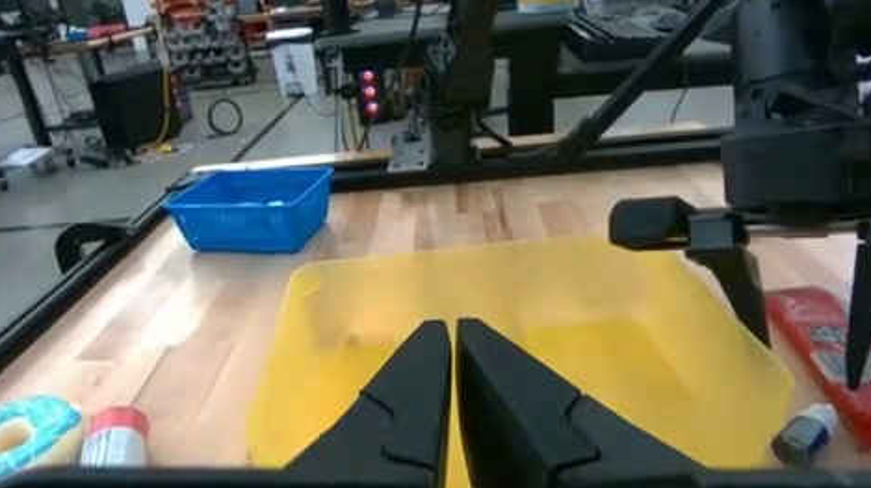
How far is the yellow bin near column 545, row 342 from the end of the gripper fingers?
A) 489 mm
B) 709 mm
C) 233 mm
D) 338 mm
D) 338 mm
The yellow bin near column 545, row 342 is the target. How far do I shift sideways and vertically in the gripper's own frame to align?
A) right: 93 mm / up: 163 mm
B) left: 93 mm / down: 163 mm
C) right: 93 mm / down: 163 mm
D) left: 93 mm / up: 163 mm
C) right: 93 mm / down: 163 mm
